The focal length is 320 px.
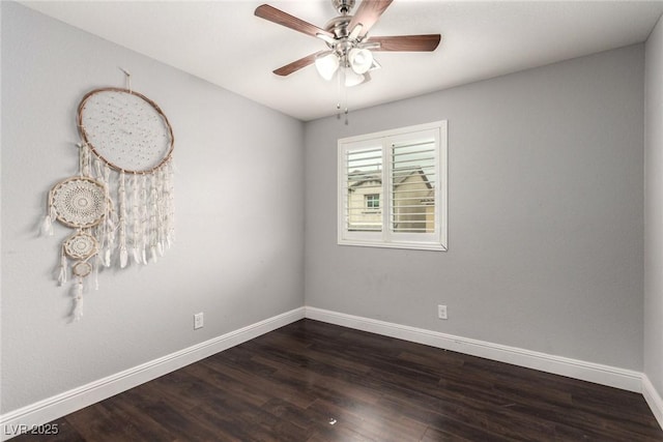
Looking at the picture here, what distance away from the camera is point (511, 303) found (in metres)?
2.61

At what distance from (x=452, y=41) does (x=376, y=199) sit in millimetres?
1583

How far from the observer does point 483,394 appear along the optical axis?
214cm

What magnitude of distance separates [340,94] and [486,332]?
2510 mm

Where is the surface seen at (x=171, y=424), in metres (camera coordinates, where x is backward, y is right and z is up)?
(-1.85, -0.94, -1.19)

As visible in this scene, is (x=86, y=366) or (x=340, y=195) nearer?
(x=86, y=366)

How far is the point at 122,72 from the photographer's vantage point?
220 cm

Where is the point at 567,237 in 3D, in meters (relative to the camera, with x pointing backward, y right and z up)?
(-2.38, 1.78, -0.13)

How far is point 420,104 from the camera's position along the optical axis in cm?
303

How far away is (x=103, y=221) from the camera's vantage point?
82.0 inches

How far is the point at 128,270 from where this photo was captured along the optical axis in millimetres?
2240

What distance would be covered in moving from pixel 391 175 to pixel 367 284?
3.85 feet

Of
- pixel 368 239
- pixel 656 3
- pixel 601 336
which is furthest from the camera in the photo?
pixel 368 239

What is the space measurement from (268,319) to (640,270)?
311 centimetres

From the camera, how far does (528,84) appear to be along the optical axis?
8.23 ft

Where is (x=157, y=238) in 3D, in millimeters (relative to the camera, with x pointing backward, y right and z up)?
(-2385, -1311, -133)

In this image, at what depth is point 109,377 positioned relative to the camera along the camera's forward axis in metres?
2.12

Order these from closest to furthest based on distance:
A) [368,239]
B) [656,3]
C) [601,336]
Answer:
[656,3], [601,336], [368,239]

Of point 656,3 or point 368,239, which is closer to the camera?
point 656,3

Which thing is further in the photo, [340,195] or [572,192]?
[340,195]

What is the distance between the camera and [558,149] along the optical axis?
241cm

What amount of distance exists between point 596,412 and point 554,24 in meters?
2.41

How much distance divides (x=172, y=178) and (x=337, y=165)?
1738 mm
